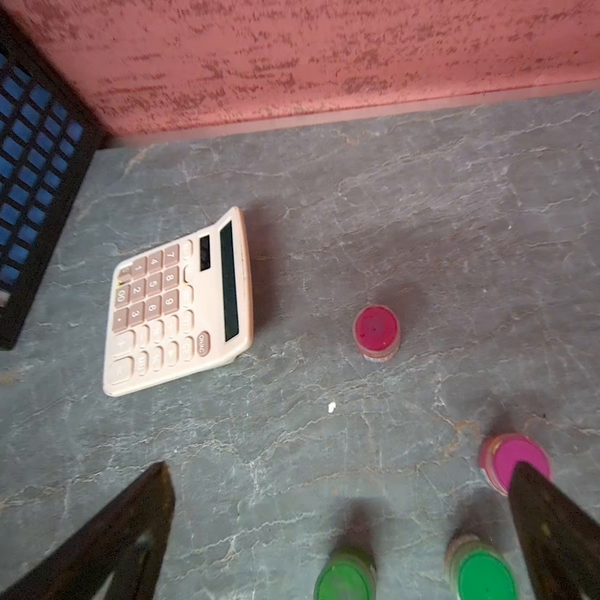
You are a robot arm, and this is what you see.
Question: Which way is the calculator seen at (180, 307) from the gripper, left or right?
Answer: left

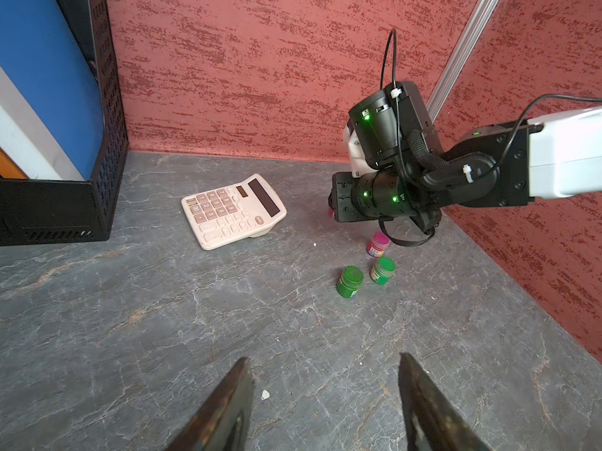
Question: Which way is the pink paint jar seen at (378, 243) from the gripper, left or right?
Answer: right

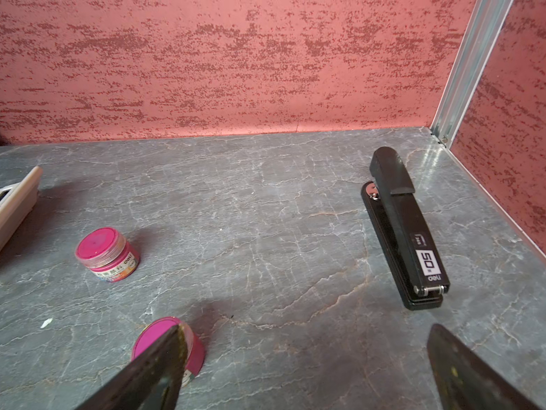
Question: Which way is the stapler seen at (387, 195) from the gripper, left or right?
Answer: right

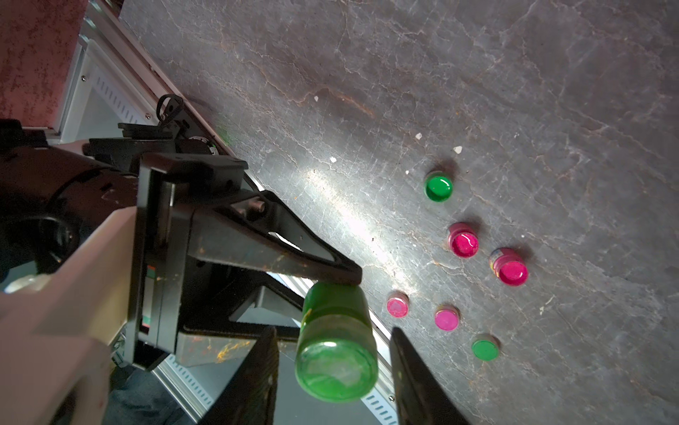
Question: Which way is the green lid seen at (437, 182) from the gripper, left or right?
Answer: right

